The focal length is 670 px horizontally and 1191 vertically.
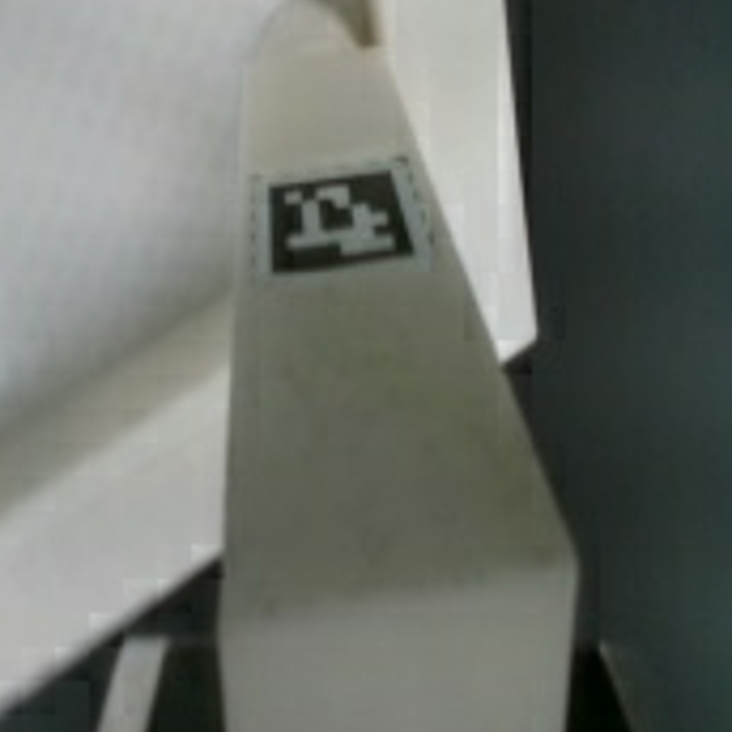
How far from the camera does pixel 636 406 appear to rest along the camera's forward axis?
225 mm

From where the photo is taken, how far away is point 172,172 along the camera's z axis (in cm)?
17.4

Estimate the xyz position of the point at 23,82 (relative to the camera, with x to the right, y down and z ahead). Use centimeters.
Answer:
(-8.5, -3.9, 16.2)

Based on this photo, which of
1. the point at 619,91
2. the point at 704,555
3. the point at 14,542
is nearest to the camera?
the point at 14,542

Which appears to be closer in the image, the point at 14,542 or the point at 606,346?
the point at 14,542

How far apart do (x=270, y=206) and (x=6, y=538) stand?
103 millimetres

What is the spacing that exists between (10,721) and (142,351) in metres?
0.091

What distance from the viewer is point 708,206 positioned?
210 millimetres

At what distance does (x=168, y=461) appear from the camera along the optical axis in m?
0.167

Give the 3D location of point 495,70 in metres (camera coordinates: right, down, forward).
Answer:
(0.030, -0.038, 0.156)

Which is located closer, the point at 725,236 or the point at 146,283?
the point at 146,283

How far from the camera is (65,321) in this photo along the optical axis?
18.0cm

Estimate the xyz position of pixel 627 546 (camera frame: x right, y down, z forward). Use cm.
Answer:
(9.1, 3.5, 24.1)

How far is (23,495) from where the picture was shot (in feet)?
0.541

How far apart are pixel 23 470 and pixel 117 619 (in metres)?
0.032

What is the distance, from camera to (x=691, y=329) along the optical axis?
0.724ft

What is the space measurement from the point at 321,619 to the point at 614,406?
182 mm

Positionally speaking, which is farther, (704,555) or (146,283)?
(704,555)

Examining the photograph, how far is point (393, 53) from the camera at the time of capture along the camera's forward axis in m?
0.151

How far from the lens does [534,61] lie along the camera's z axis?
0.613 feet

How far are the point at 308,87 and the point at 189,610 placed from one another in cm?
11.6

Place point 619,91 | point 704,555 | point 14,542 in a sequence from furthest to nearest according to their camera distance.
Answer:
point 704,555
point 619,91
point 14,542

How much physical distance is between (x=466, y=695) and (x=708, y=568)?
0.216m
